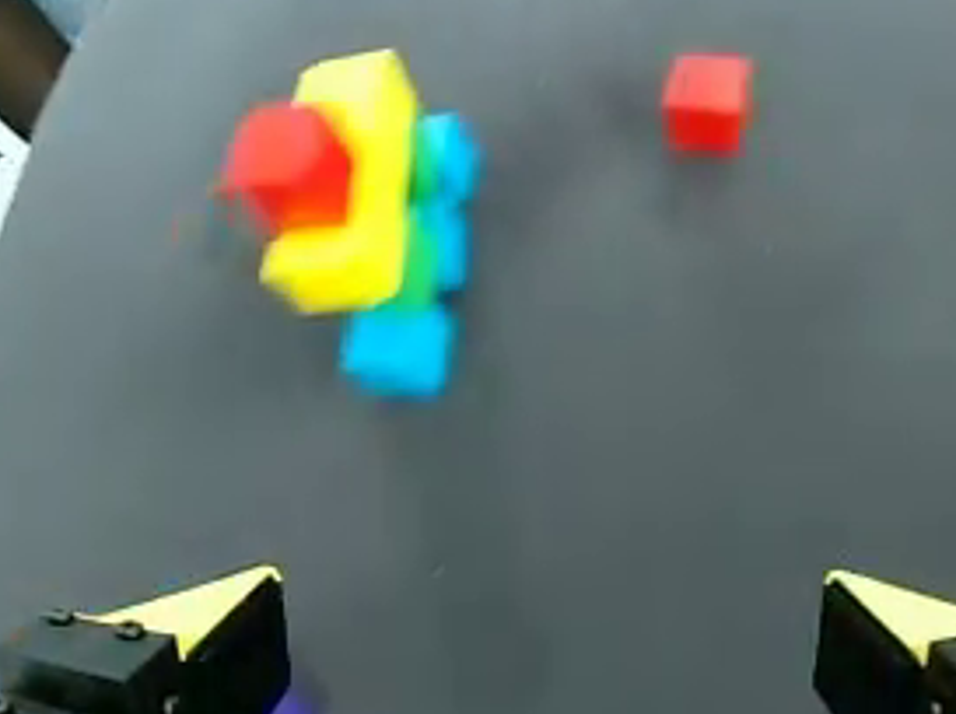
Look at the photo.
Query: Cropping away the upper part of the picture bit by bit, which of the red cube at (705, 96) or the yellow cube at (348, 264) is the last to remain?
Result: The yellow cube
Query: In standard image pixel coordinates, would the check x(the yellow cube at (348, 264)) > x(the red cube at (705, 96)) pass?
Result: No
